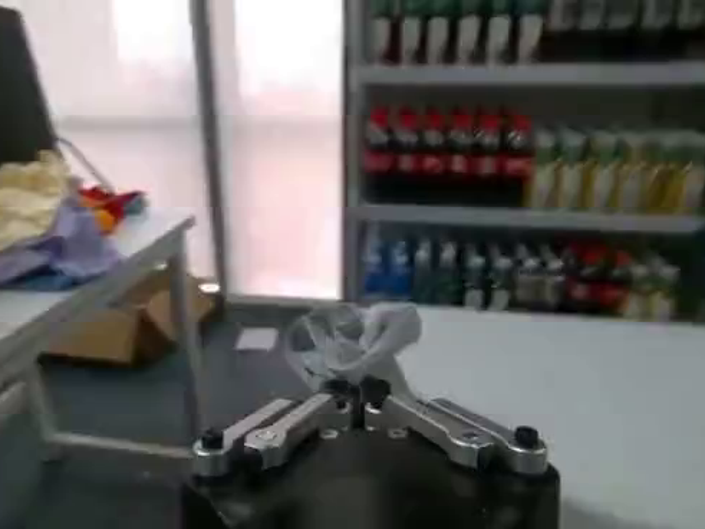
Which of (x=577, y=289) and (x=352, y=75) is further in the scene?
(x=577, y=289)

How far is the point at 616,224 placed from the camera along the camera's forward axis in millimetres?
1260

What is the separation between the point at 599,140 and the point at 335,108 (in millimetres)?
957

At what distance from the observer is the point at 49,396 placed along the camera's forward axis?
1.59 meters

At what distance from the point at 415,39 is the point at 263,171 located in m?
0.93

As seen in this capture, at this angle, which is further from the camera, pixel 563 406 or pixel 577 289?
pixel 577 289

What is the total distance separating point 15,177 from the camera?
761 millimetres

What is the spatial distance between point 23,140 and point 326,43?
1159 mm

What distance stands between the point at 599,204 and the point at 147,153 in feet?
5.62

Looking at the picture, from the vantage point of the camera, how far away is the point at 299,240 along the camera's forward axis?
2.06 m

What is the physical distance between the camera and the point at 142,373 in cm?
172.9

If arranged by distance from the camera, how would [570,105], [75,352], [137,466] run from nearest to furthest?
[137,466] → [570,105] → [75,352]

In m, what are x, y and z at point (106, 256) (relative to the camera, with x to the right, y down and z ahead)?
(-0.391, -0.013, 0.729)

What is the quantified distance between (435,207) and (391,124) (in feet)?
0.85

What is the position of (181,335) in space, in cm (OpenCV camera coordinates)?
(-39.5, 16.4, 106.7)

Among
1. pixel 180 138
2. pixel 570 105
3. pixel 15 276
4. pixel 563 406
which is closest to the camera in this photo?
pixel 563 406

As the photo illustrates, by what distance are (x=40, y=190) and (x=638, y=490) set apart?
0.91 m

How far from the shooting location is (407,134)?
4.218ft

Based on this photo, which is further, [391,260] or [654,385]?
[391,260]

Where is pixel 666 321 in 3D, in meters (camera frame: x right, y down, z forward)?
(0.868, 0.157, 1.352)

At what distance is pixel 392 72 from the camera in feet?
3.97

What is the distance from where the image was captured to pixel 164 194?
80.52 inches

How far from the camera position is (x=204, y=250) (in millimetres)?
2122
